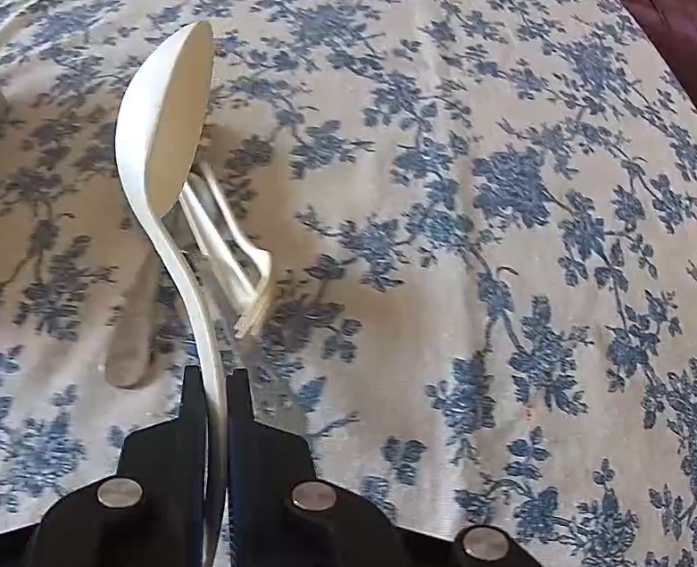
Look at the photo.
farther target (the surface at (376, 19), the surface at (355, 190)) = The surface at (376, 19).
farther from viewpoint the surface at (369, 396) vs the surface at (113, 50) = The surface at (113, 50).
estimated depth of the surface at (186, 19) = 40.5 cm.
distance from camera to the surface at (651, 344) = 24.8 cm.
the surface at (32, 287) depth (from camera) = 23.6 cm.
